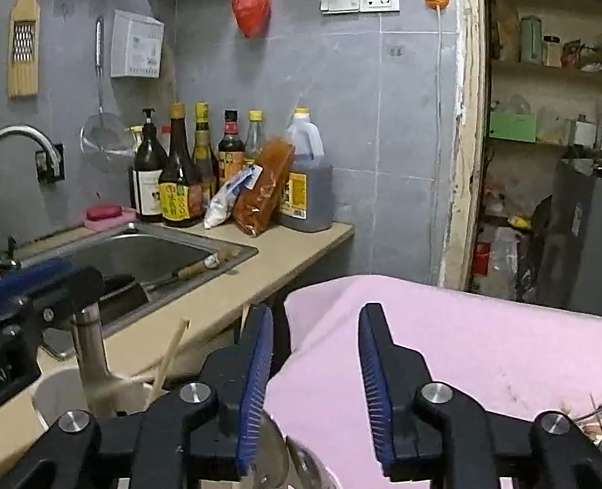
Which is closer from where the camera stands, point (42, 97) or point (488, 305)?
point (488, 305)

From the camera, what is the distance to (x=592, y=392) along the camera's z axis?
1.101ft

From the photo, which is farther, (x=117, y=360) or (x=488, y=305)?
(x=488, y=305)

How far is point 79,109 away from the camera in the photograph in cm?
78.1

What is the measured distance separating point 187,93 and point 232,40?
203mm

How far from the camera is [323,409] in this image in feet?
1.18

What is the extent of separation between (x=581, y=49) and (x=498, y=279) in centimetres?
123.9

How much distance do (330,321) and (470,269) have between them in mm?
559

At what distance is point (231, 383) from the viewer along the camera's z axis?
3.49 inches

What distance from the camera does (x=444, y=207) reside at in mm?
787

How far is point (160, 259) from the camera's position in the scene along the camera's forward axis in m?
0.79

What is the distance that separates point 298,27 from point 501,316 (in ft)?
2.36

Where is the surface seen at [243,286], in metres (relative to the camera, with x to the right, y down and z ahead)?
(-0.086, 0.064, 0.601)

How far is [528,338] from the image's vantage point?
437 mm

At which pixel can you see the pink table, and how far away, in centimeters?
[504, 349], 42.6 centimeters

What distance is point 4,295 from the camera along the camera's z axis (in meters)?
0.14

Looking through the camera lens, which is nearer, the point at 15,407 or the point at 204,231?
the point at 15,407

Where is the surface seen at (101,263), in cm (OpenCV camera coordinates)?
(-42.3, 4.5, 78.5)
